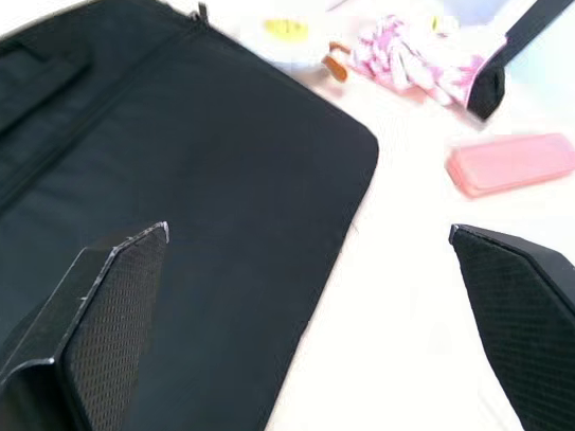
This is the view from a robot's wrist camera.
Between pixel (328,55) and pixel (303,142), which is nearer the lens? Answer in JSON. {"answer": "pixel (303,142)"}
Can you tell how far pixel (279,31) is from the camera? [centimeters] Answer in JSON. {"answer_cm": 39.9}
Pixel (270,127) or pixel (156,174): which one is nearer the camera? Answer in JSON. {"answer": "pixel (156,174)"}
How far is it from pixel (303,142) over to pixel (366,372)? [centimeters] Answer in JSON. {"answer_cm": 18.6}
